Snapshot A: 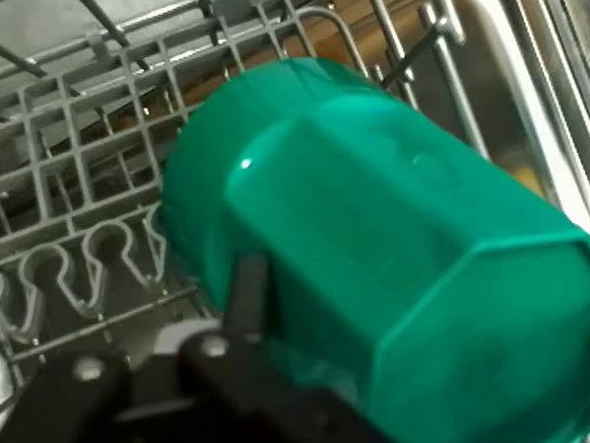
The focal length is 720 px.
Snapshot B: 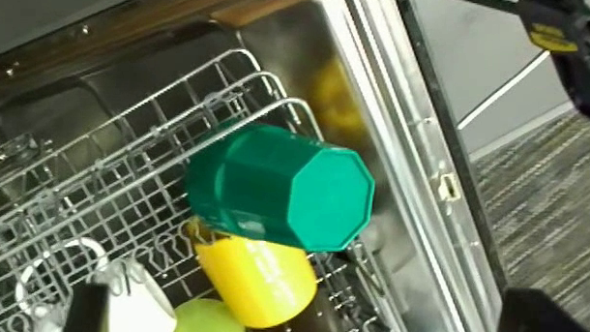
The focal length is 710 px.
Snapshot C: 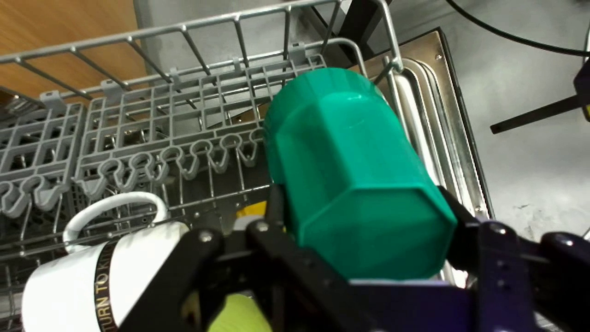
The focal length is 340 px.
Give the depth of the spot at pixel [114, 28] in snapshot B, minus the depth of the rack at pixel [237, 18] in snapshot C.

560 millimeters.

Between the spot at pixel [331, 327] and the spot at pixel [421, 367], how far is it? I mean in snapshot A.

19 millimeters.

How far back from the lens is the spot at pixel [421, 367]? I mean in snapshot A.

138 millimeters.

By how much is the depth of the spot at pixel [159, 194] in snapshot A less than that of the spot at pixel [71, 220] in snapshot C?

93 millimeters.

